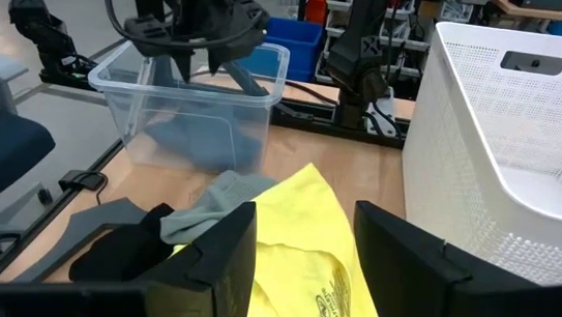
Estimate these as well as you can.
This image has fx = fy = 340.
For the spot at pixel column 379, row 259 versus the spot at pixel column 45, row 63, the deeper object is the spot at pixel column 45, row 63.
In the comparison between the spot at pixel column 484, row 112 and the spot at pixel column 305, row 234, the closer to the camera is the spot at pixel column 305, row 234.
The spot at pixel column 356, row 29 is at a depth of 51 cm.
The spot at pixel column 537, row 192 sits 54 cm from the camera.
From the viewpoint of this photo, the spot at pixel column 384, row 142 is 60 cm away.
